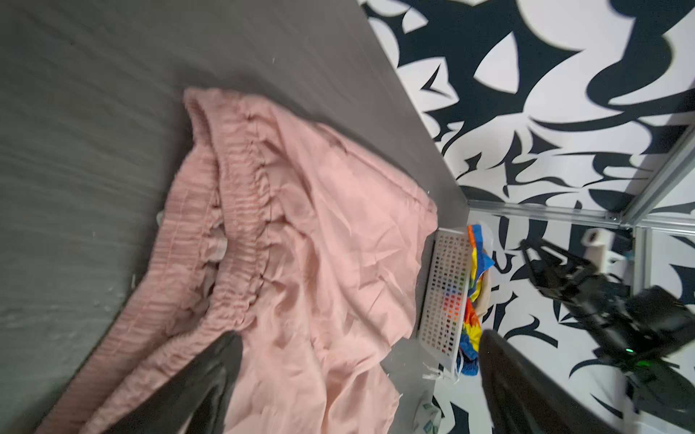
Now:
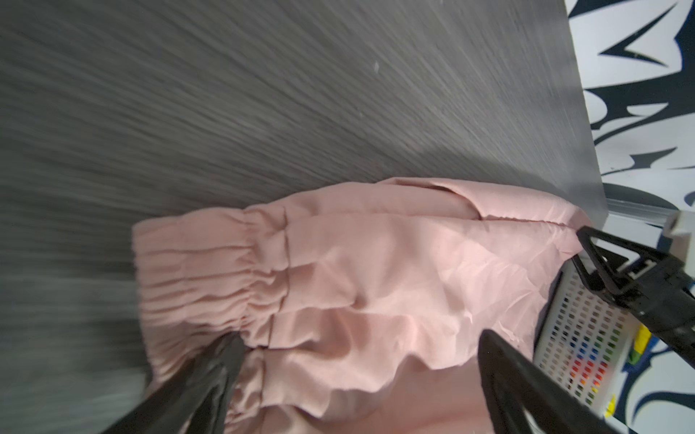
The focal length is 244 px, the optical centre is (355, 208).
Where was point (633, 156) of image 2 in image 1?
[466, 161]
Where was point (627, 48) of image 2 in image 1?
[431, 86]
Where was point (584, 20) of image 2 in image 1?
[406, 69]
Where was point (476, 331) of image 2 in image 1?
[359, 248]
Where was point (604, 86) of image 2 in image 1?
[430, 110]
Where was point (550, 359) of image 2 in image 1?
[432, 304]
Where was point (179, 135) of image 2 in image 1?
[181, 64]
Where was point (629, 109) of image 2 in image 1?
[448, 125]
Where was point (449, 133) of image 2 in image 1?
[320, 106]
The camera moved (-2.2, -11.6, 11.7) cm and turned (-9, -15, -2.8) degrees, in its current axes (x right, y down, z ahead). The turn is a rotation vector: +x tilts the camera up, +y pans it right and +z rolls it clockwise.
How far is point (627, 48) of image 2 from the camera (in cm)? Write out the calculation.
In image 1: (431, 86)
Lens distortion: small, but non-square pixels can throw off triangulation
Depth by eye ≈ 26.0 cm
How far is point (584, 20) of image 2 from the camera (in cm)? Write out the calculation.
In image 1: (406, 69)
Lens distortion: small, but non-square pixels can throw off triangulation
Depth by eye ≈ 24.7 cm
